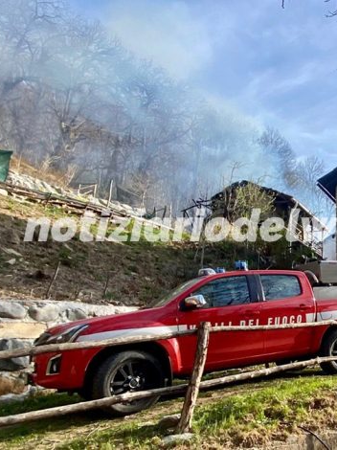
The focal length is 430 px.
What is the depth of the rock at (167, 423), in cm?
395.3
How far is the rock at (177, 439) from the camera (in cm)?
370.1
